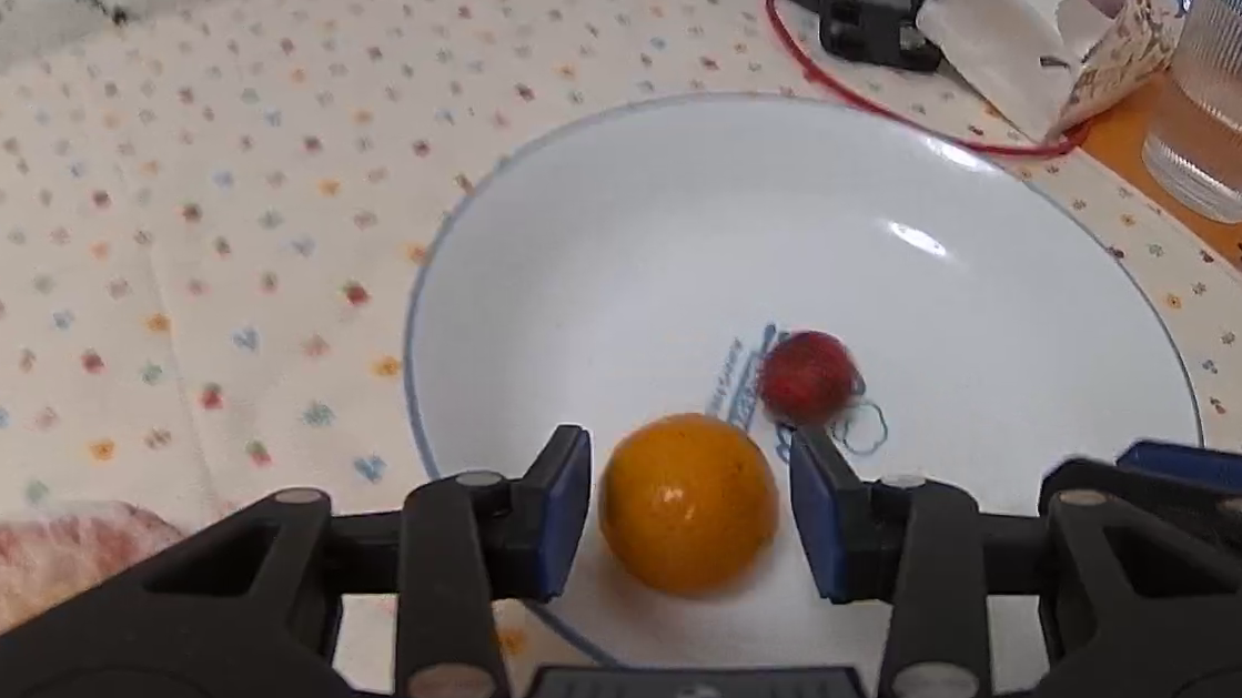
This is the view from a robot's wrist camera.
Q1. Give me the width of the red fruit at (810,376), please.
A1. 2.6 cm.

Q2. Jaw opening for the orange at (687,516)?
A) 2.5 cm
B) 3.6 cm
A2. B

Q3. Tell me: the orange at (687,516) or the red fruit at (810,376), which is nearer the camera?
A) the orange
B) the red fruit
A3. A

